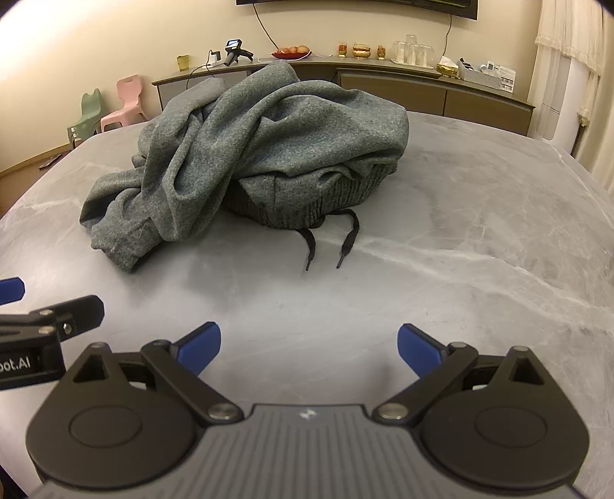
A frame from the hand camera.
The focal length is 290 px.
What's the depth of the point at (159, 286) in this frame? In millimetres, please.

194 millimetres

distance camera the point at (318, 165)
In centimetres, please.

18.5 centimetres

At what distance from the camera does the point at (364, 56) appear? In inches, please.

54.8 inches

